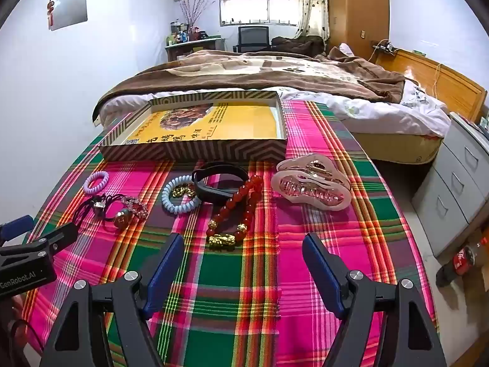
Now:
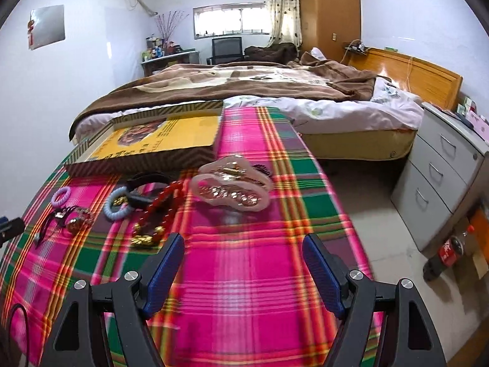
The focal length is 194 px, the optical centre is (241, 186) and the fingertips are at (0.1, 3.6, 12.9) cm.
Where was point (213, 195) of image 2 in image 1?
[299, 192]
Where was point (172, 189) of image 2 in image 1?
[253, 183]
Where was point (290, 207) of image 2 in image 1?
[362, 208]
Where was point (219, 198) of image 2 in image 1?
[303, 196]
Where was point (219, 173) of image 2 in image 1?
[305, 171]
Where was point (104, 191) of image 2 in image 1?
[155, 179]
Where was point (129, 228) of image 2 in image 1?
[200, 224]
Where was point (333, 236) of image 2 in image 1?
[397, 238]
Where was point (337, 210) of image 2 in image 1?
[398, 213]
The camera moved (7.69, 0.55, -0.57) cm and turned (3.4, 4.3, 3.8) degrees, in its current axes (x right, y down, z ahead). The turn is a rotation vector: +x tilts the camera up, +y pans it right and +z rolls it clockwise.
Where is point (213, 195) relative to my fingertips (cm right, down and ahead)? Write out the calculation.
In image 1: (299, 192)
Lens distortion: small
With the camera's turn undone = (299, 192) rotated by (-3.4, -4.3, -3.8) degrees = (284, 200)
Disparity in x = 284 - 213 = 71 px
Pixels from centre = 284 - 241 = 43 px
Depth = (focal length * move right - pixels from centre * move ahead) / disparity = (194 * 7.69 - 43 * (-0.57)) / 71 = (1491.86 - (-24.51)) / 71 = 1516.37 / 71 = 21.4 cm
Right of the camera = (x - centre x) * depth / focal length = (213 - 241) * 21.4 / 194 = -3.1 cm
Down from the camera = (y - centre y) * depth / focal length = (195 - 186) * 21.4 / 194 = 1.0 cm
Offset = (right, down, depth) - fingertips = (-3.1, 1.0, 21.4) - (0.1, 3.6, 12.9) = (-3.2, -2.6, 8.5) cm
Between the fingers? no
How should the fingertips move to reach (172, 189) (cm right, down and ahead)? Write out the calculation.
In image 1: (253, 183)
Lens distortion: small
With the camera's turn undone = (253, 183) rotated by (-3.4, -4.3, -3.8) degrees = (239, 194)
Disparity in x = 239 - 172 = 67 px
Pixels from centre = 239 - 241 = -2 px
Depth = (focal length * move right - pixels from centre * move ahead) / disparity = (194 * 7.69 - (-2) * (-0.57)) / 67 = (1491.86 - 1.14) / 67 = 1490.72 / 67 = 22.2 cm
Right of the camera ≈ -8.3 cm
Down from the camera ≈ 0.4 cm
Offset = (right, down, depth) - fingertips = (-8.3, 0.4, 22.2) - (0.1, 3.6, 12.9) = (-8.4, -3.2, 9.3) cm
Between the fingers? no
